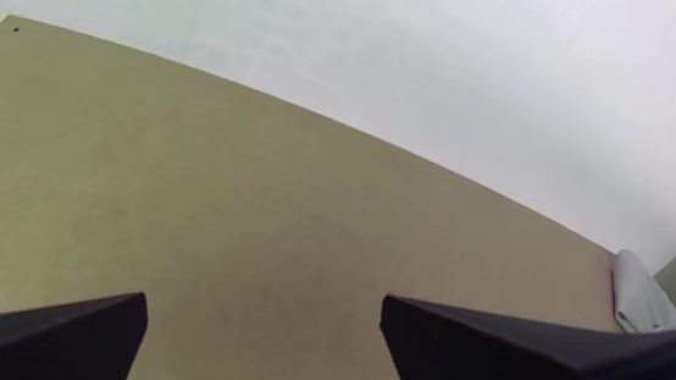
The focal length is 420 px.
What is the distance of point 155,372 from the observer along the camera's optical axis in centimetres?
19.1

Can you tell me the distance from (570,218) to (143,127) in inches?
27.10

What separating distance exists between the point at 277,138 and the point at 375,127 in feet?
0.507

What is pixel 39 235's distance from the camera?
199 millimetres

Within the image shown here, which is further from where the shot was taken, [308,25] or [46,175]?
[308,25]

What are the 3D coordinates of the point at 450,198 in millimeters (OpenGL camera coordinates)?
(127, -9, -464)

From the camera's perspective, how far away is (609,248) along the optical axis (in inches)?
30.62

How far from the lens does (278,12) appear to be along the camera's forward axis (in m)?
0.376

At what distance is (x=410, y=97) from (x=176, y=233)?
0.310 metres

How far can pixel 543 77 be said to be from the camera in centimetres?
46.5

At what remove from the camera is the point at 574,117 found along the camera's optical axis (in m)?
0.516

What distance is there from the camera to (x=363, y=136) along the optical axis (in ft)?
1.471

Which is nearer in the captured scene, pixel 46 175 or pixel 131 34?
pixel 46 175

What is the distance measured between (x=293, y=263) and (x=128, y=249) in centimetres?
11.2

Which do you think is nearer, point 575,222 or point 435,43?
point 435,43

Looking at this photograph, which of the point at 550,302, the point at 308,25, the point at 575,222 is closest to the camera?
the point at 308,25

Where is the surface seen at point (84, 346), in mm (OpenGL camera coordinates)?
(-46, -30, -64)

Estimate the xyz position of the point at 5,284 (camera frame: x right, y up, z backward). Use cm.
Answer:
(-17.5, -5.1, -16.9)

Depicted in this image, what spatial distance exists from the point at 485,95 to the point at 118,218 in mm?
414

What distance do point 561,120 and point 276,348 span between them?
482mm

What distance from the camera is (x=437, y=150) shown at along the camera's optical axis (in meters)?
0.523

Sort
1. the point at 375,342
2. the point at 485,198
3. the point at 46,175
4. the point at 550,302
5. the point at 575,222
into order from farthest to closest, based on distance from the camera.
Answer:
the point at 575,222
the point at 485,198
the point at 550,302
the point at 375,342
the point at 46,175

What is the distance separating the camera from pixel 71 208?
222 mm
